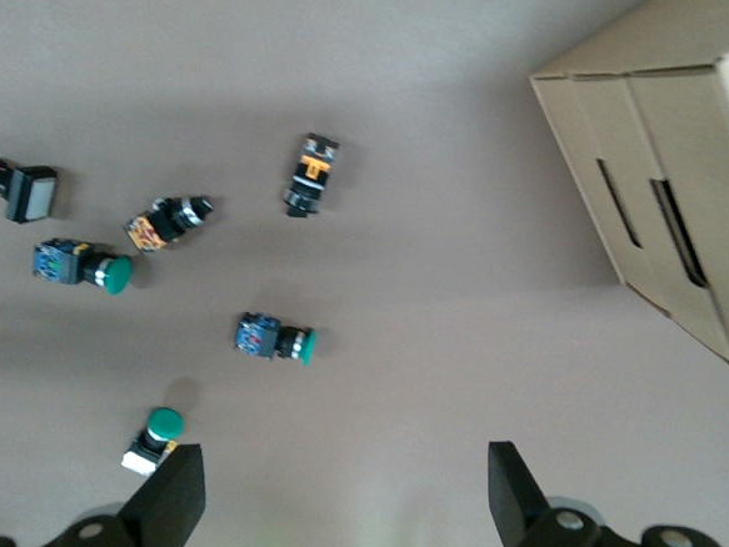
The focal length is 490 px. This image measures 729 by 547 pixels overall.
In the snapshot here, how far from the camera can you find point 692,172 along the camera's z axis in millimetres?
262

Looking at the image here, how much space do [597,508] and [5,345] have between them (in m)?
0.73

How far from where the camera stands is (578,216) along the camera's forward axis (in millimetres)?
478

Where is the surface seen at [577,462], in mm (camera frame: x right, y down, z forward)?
(265, 236, 591)

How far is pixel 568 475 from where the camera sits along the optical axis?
0.60 m

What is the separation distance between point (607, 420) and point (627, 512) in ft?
0.53

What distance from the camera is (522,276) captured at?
1.643 ft

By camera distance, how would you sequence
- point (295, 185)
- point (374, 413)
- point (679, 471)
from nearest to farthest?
point (295, 185)
point (374, 413)
point (679, 471)

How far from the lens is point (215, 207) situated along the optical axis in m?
0.47

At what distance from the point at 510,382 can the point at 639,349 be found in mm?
149

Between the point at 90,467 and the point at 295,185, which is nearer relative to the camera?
the point at 295,185

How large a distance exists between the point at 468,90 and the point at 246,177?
0.22 meters

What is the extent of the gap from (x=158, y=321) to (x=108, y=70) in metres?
0.24

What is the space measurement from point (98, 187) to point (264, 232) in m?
0.16

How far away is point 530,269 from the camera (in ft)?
1.63

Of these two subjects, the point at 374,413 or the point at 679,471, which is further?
the point at 679,471

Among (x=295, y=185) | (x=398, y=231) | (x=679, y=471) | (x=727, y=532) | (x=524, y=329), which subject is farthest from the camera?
(x=727, y=532)

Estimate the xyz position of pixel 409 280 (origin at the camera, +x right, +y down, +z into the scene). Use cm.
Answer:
(4.7, 0.7, 50.1)

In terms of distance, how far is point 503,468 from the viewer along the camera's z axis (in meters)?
0.13

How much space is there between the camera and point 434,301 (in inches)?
20.07

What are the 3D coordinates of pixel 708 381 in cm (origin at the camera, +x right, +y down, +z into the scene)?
(40.4, 12.7, 55.1)

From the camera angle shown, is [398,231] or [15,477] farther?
[15,477]

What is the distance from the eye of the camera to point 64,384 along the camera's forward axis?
54.1cm
